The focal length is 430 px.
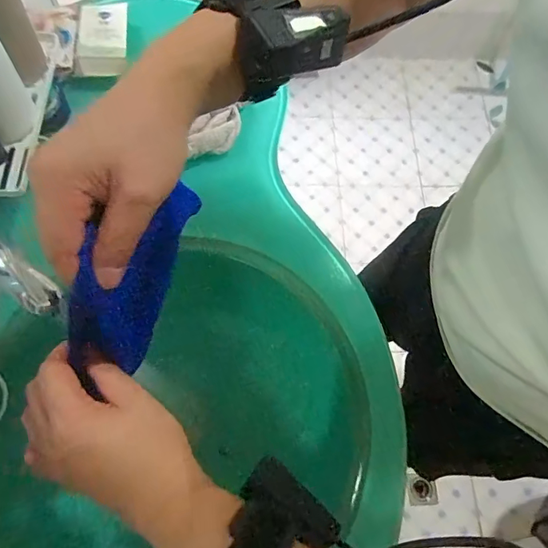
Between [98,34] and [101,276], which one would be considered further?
[98,34]

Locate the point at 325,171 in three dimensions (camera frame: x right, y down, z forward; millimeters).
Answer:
(193, -384, 1628)

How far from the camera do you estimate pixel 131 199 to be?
228 mm

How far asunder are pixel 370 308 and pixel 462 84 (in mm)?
1652

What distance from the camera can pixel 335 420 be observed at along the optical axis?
0.483 metres

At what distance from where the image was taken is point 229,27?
25.7 centimetres

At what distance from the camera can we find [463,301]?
332mm

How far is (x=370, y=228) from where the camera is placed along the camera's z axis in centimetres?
155.4

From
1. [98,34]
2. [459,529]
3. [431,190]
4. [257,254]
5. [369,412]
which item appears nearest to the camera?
[369,412]

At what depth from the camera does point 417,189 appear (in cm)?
165.9

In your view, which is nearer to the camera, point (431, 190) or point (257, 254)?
point (257, 254)

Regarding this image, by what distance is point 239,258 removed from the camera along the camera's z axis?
53.1cm

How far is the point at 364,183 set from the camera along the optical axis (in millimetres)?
1622

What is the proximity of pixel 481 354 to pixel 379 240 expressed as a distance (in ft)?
4.006

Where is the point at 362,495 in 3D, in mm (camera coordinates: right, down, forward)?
(89, 223, 431)

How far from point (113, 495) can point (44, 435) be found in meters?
0.058

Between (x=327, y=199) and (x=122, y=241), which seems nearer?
(x=122, y=241)

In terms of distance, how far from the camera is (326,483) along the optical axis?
44.9 centimetres

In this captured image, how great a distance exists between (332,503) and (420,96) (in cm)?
170.4

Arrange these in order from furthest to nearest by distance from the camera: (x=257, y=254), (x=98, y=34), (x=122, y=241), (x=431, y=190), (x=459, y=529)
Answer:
(x=431, y=190) > (x=459, y=529) > (x=98, y=34) > (x=257, y=254) > (x=122, y=241)

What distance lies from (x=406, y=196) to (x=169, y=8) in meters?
1.179

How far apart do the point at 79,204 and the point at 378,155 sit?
1.580m

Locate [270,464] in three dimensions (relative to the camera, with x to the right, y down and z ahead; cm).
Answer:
(-0.3, 14.1, 31.7)
